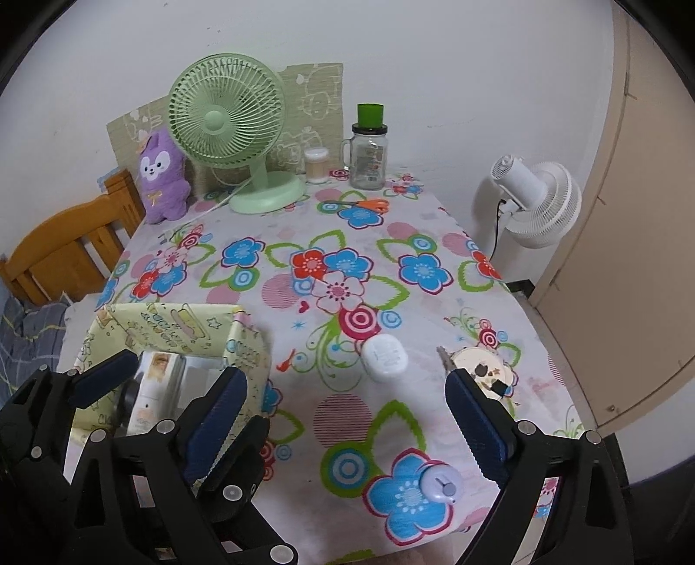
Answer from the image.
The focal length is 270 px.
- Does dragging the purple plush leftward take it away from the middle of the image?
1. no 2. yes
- 2
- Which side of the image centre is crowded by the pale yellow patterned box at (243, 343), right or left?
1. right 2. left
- 2
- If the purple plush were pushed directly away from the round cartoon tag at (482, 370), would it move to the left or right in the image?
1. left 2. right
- 1
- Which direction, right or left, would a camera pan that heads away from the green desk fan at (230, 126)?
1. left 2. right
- 2
